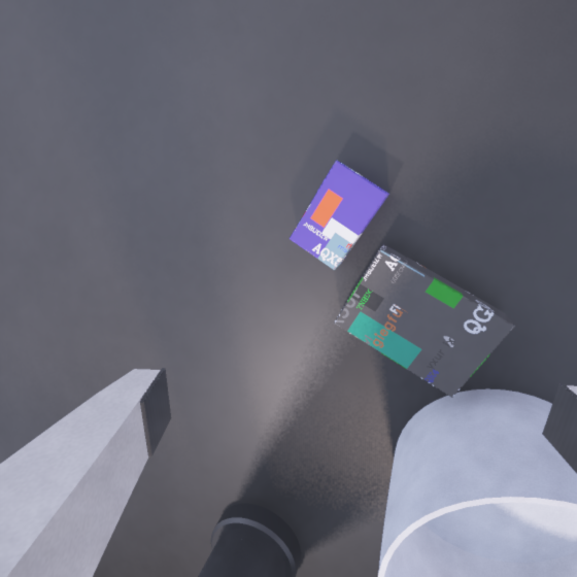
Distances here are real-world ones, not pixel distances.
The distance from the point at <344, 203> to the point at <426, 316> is 8.9 centimeters.
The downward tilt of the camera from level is 67°.
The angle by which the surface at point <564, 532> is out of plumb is 90°.
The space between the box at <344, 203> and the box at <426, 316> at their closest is 1.6 centimeters.
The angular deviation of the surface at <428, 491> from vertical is 2°.
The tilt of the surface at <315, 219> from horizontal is 0°.
